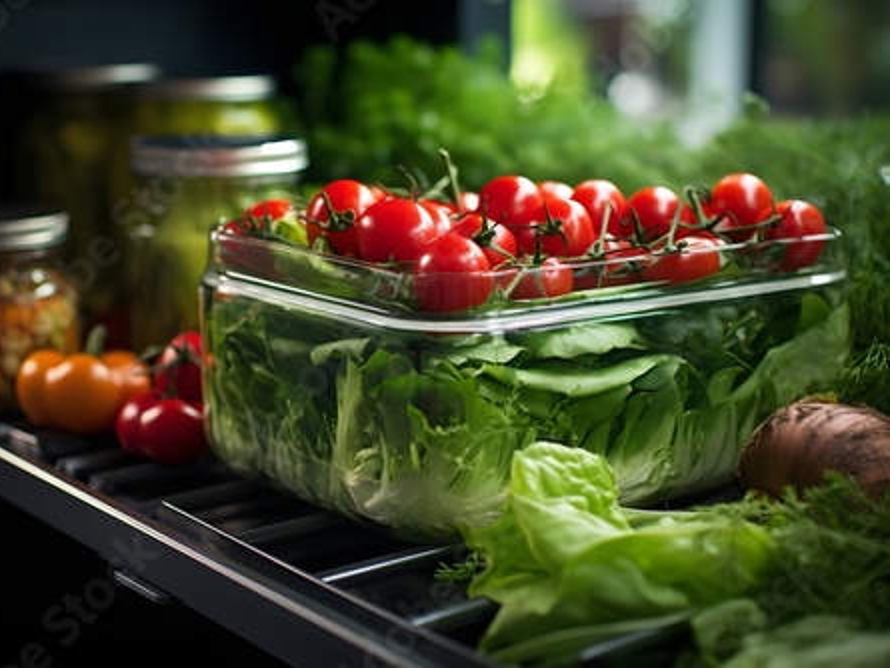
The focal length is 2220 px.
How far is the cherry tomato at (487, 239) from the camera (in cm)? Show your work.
Edges: (467, 214), (513, 257)
Physical size ≈ 2.8 cm
Size in the image = √((513 - 467)² + (257 - 214)²) = 63 px
Depth = focal length · physical size / size in the image = 2220 · 2.8 / 63 = 98.7 cm
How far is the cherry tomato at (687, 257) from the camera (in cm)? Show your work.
Edges: (642, 272), (720, 255)
Physical size ≈ 3.6 cm
Size in the image = √((720 - 642)² + (272 - 255)²) = 80 px
Depth = focal length · physical size / size in the image = 2220 · 3.6 / 80 = 99.9 cm
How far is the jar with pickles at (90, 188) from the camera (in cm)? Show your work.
Edges: (140, 63), (110, 343)
Physical size ≈ 16.9 cm
Size in the image = √((140 - 110)² + (343 - 63)²) = 282 px
Depth = focal length · physical size / size in the image = 2220 · 16.9 / 282 = 133.0 cm
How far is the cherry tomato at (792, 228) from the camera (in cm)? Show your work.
Edges: (796, 199), (796, 270)
Physical size ≈ 3.3 cm
Size in the image = 270 - 199 = 71 px
Depth = focal length · physical size / size in the image = 2220 · 3.3 / 71 = 103.2 cm
